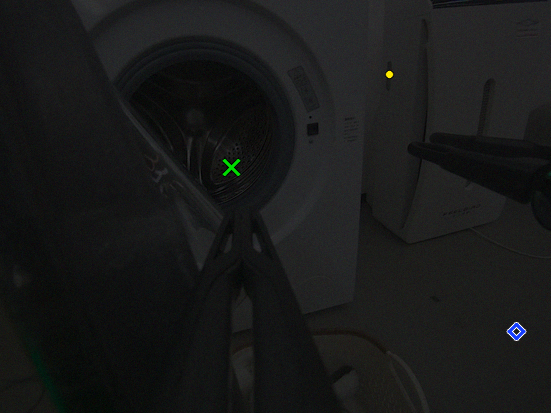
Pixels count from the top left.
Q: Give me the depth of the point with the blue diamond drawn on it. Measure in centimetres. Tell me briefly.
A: About 66.1 cm.
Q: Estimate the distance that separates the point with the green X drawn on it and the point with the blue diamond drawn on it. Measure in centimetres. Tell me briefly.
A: Around 82.6 cm.
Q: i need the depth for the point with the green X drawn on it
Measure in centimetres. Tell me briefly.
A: Approximately 88.3 cm.
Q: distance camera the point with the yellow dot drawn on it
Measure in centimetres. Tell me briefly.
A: The camera is 83.5 cm from the point with the yellow dot drawn on it.
